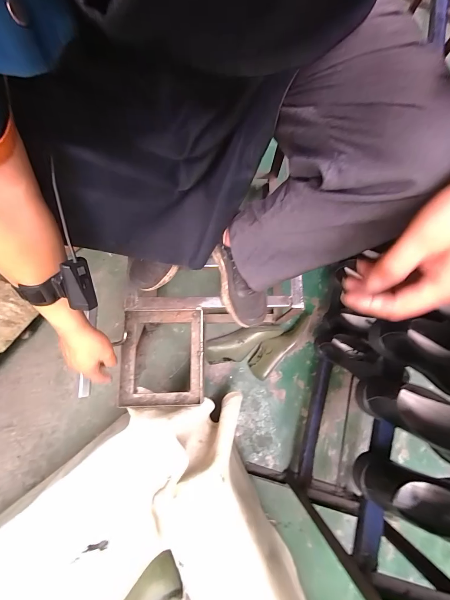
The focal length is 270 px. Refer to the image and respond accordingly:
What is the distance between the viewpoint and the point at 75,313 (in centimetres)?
41.7

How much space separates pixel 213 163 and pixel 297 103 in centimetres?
15.5

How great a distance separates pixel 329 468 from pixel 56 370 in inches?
36.23

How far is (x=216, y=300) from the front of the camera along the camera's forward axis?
2.192ft

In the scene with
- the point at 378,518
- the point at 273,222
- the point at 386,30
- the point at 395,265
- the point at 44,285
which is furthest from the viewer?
the point at 378,518

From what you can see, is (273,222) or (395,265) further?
(273,222)

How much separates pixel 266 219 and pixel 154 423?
455 mm

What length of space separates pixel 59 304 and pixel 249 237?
0.34 metres

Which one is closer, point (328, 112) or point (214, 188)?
point (328, 112)

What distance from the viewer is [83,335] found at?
435mm

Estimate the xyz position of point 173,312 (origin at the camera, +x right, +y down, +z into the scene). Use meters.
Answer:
(-0.125, 0.030, 0.671)

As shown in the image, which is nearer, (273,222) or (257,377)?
(273,222)

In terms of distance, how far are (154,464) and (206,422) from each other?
7.40 inches

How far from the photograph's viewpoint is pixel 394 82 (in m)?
0.26

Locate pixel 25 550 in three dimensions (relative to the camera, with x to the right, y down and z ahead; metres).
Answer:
(-0.346, 0.434, 0.476)

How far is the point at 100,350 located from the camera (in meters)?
0.47

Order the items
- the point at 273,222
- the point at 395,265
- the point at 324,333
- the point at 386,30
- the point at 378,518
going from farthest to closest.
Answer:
the point at 324,333 → the point at 378,518 → the point at 273,222 → the point at 386,30 → the point at 395,265

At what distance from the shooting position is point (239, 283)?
0.59 m

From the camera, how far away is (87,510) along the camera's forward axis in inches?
19.59

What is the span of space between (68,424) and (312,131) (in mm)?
975

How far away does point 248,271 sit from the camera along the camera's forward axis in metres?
0.55

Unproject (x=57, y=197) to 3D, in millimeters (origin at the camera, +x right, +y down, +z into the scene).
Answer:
(-212, -130, 346)

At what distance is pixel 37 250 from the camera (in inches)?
13.09
